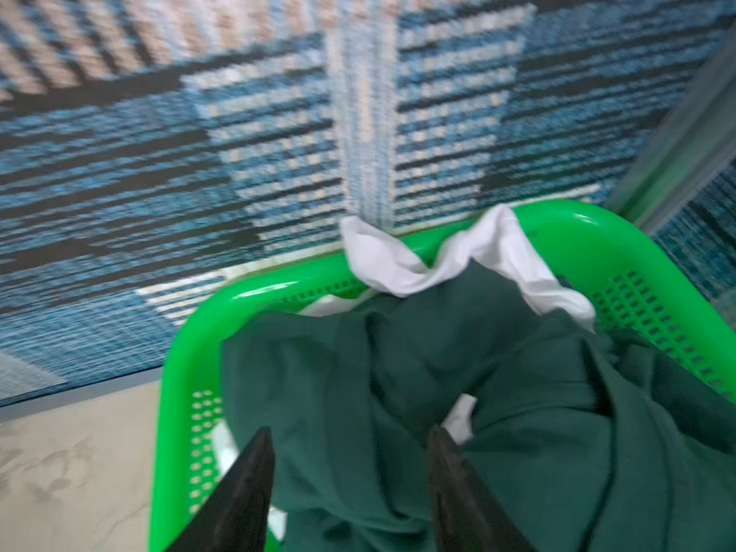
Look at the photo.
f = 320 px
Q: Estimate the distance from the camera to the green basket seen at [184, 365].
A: Roughly 22.9 cm.
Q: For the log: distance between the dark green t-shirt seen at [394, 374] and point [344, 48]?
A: Around 16.6 cm.
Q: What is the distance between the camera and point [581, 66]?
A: Approximately 19.2 cm.
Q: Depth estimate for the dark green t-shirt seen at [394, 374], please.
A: Somewhere near 19.9 cm.
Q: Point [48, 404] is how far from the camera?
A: Close to 31.2 cm.
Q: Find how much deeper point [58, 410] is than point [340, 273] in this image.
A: Looks like 4.8 cm.
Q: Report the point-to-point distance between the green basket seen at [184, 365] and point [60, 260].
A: Looks like 10.6 cm.
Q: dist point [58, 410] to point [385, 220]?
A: Approximately 36.4 cm.
